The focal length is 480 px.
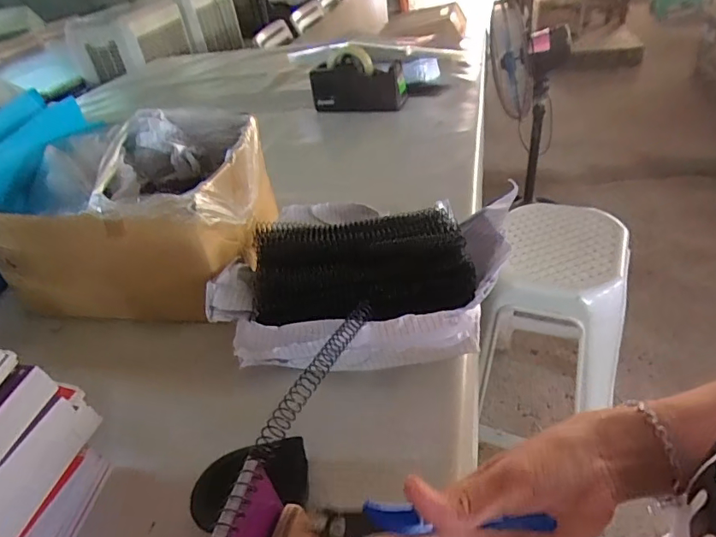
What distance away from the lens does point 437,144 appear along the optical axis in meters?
0.834

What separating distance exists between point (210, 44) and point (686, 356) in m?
2.267

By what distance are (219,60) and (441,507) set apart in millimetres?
1498

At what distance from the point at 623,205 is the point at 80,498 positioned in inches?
75.17

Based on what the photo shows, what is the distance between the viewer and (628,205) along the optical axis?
179.3 cm

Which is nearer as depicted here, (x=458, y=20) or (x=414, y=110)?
(x=414, y=110)

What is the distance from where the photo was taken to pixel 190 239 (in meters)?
0.478

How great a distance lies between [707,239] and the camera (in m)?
1.615

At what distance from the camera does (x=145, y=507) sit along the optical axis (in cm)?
38.7

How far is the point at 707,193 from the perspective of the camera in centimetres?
176.6

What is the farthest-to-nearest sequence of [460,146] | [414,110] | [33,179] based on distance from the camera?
[414,110] → [460,146] → [33,179]

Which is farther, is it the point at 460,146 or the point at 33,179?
the point at 460,146

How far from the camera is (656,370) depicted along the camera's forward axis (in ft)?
4.302

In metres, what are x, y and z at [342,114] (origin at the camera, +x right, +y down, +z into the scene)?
(-0.032, -0.319, 1.003)

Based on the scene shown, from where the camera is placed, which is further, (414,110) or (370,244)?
(414,110)

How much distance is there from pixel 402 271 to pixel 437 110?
57.3 cm

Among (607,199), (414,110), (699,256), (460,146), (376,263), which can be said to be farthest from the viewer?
(607,199)

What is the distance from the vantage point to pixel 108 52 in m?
1.751

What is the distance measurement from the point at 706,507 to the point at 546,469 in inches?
3.38

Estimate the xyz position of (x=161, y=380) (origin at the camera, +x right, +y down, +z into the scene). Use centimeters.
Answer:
(-19.7, 11.3, 48.5)

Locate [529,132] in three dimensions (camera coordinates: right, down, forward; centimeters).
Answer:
(57.4, -45.2, 161.6)

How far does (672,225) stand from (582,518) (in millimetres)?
1758

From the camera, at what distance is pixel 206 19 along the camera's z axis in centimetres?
216.6
